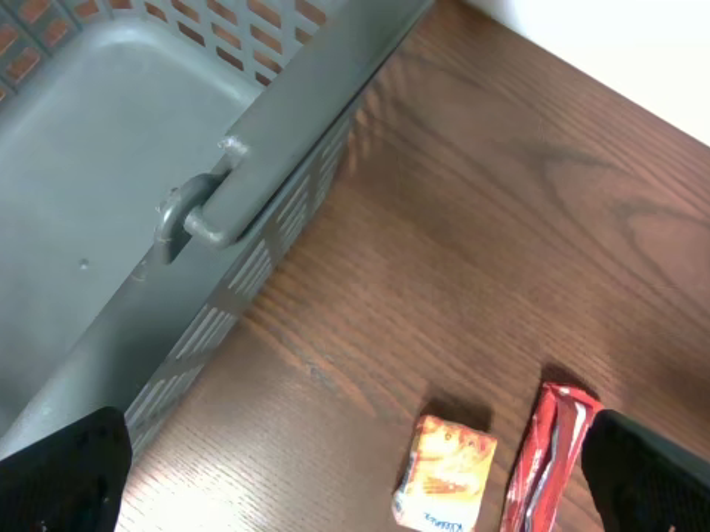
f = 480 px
Range to pixel (425, 448)? 32.7 cm
What's the camera depth reading for pixel (195, 491)? 34.2 cm
Let me know whether pixel (542, 504) is farther from the camera than 76 cm. True or false? false
For pixel (675, 303) and pixel (698, 466), how much farther from the camera is the first? 32.3 cm
